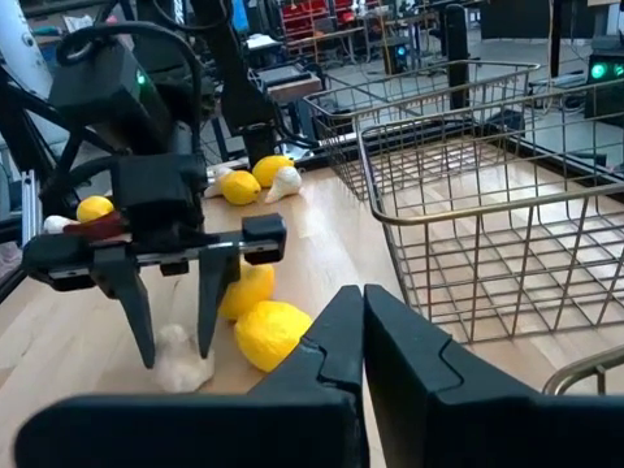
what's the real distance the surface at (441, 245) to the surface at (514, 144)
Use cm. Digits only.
29.3
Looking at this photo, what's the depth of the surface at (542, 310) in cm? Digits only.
30.7
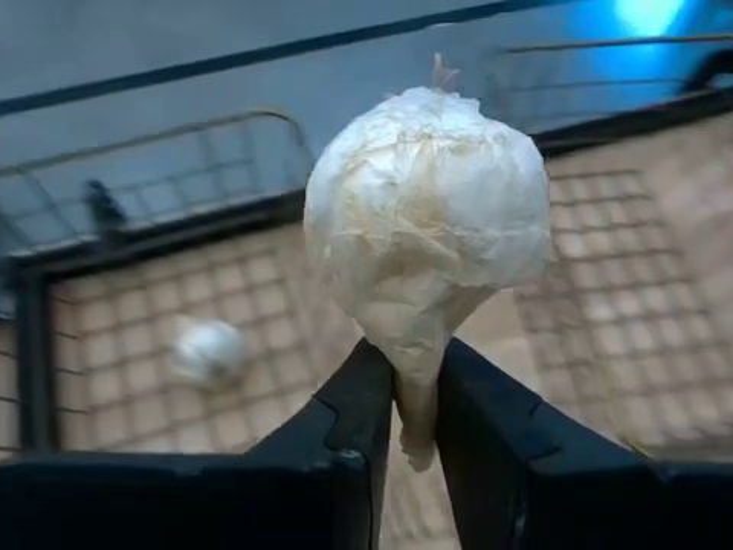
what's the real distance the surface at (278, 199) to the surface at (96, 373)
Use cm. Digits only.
19.8
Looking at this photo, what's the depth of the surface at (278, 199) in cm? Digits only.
42.6
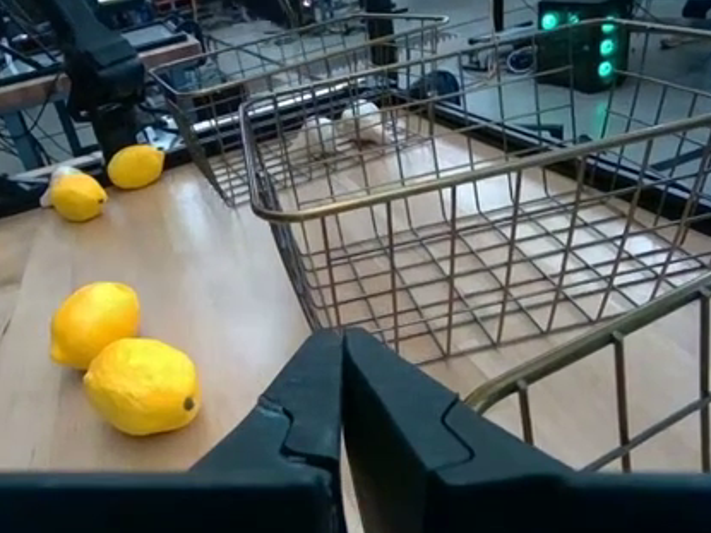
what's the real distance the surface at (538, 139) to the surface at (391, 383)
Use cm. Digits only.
49.7
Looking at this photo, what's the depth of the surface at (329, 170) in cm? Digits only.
58.4
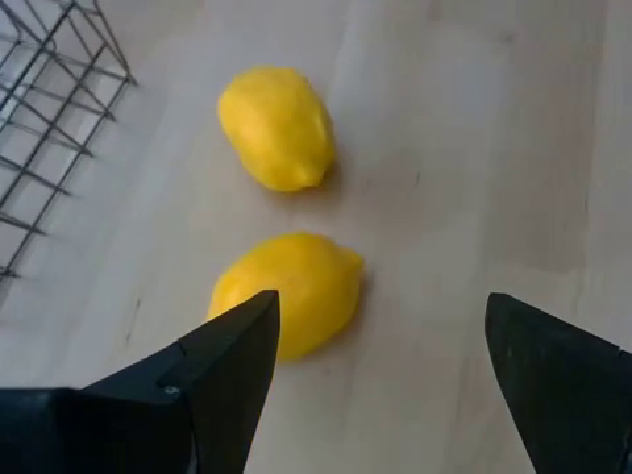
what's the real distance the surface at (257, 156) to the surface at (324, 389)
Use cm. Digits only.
11.2
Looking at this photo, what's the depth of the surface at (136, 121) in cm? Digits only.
25.3
